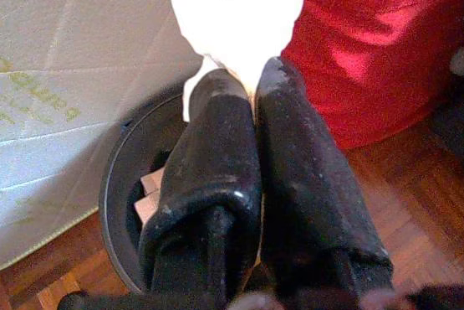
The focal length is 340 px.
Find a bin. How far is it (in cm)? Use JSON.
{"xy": [128, 187], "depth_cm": 45.3}
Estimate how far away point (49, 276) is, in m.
0.634
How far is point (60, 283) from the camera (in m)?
0.629
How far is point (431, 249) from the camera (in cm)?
63.1
